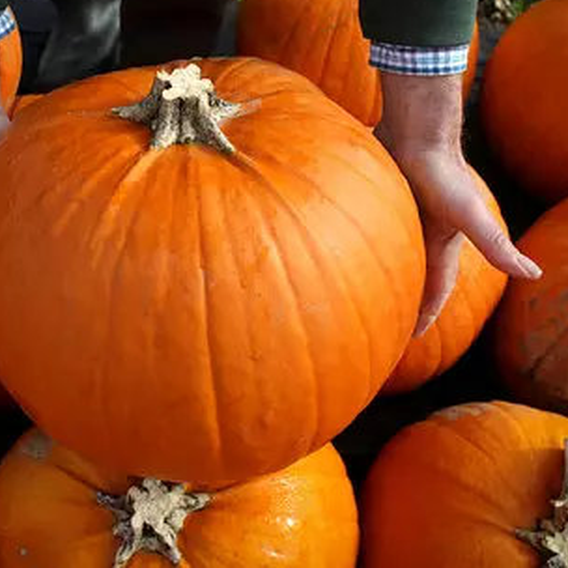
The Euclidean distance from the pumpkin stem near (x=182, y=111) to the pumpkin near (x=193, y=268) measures 104mm.
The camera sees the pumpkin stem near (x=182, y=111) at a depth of 817mm.
